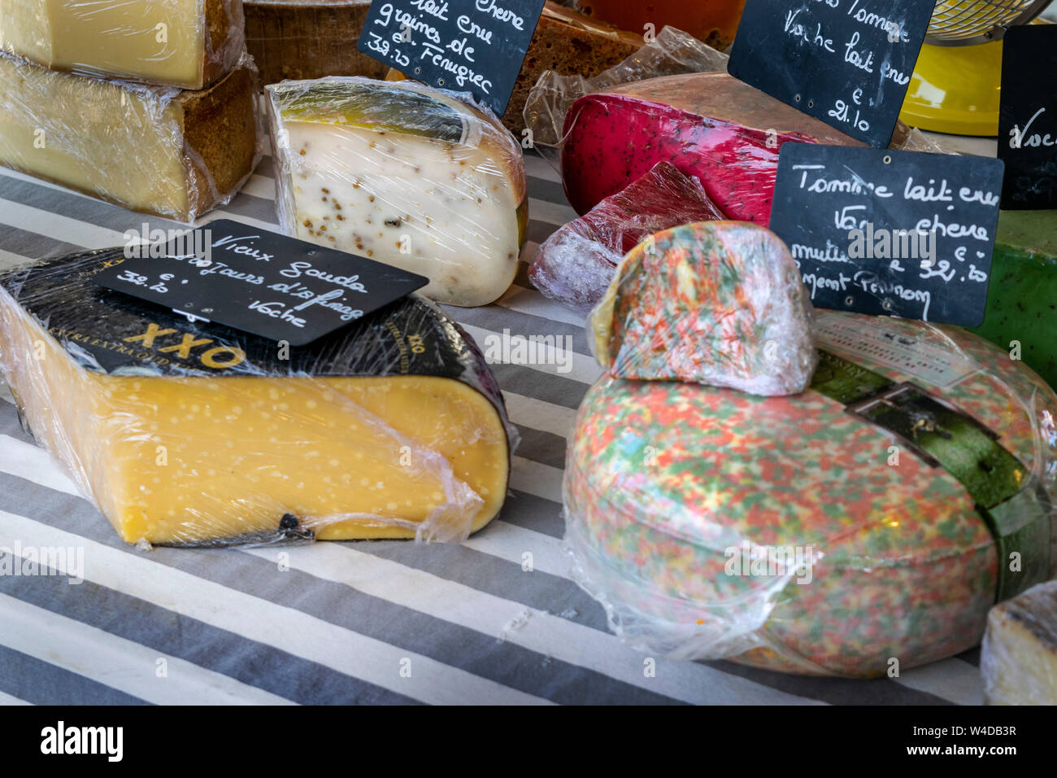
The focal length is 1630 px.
Operator: The length of the cheese label sticker at <259, 280> is what? Tell me briefly.
Robot: around 0.160 m
Operator: The length of the cheese wedge at <402, 181> is what? Tell me briefly.
Robot: around 0.170 m
Operator: Which one is less deep in the scene, the cheese wedge at <402, 181> or the cheese label sticker at <259, 280>? Tell me briefly.
Robot: The cheese label sticker is closest.
